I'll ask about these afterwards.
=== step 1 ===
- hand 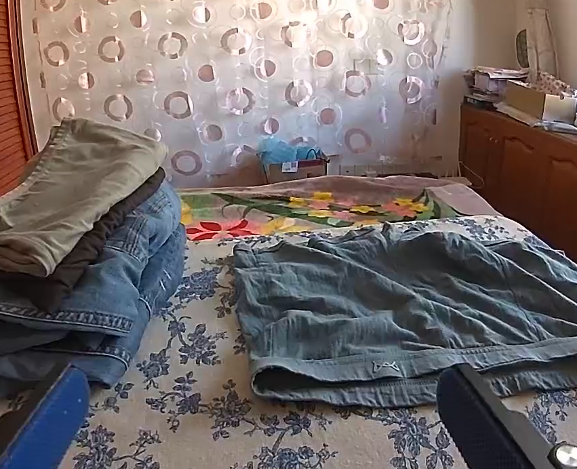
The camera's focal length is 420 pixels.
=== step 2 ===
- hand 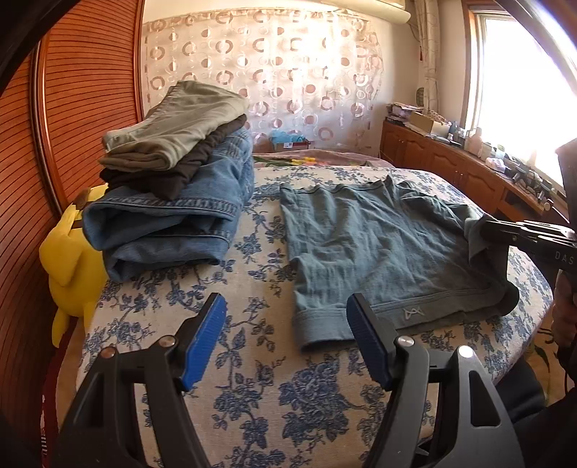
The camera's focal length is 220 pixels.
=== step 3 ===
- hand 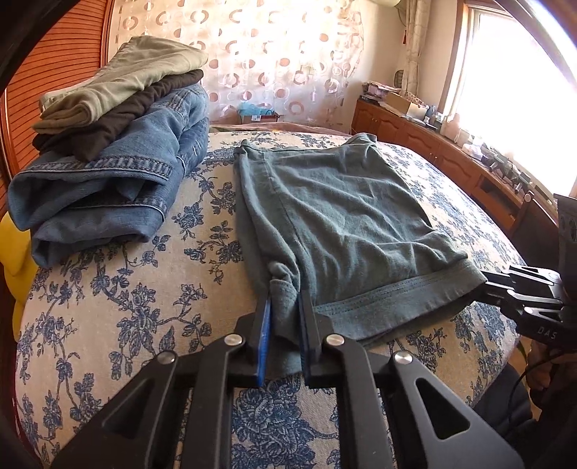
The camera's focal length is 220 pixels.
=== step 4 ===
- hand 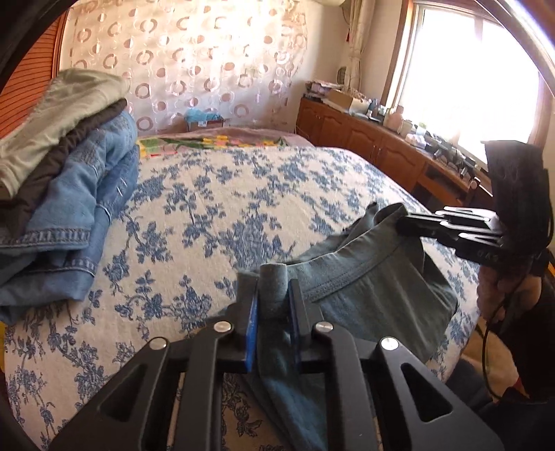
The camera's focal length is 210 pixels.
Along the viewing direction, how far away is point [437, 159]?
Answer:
105.7 cm
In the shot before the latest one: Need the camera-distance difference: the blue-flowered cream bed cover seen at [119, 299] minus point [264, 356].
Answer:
4.4 cm
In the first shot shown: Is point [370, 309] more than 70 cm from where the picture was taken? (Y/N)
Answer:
N
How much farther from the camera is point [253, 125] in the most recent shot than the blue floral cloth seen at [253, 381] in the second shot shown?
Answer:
181.1 cm
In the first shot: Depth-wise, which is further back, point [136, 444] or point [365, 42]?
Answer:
point [365, 42]
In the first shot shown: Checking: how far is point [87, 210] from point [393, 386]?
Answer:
29.1 cm
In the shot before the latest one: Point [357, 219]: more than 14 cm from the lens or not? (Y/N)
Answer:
Y
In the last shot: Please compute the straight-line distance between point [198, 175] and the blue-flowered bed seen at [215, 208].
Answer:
8.9 cm
